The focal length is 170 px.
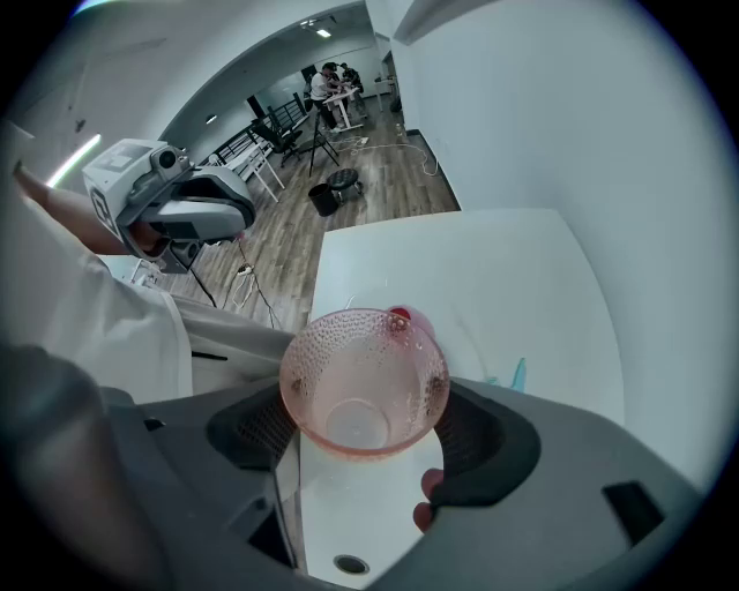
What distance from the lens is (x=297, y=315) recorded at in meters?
1.311

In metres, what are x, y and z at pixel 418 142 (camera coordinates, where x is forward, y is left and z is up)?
(2.006, -0.755, 2.196)

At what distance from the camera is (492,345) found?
233mm

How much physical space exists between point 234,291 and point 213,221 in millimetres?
2043

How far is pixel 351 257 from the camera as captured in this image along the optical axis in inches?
14.72

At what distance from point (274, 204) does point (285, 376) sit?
2.832 metres

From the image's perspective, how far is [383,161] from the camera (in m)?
1.963

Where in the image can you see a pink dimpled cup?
(364, 382)

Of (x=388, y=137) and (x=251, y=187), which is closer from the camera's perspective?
(x=388, y=137)

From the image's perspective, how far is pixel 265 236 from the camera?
191.3cm

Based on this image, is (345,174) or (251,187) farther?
(251,187)

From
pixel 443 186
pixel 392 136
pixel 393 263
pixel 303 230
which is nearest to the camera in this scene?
pixel 393 263

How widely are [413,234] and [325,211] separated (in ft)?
5.294

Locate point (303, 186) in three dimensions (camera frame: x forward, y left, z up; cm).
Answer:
(219.6, 90.0, 154.7)

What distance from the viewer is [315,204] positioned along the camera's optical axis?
1.628m

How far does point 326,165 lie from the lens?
91.17 inches

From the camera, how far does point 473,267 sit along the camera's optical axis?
29.3cm

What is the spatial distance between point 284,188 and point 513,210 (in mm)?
2974
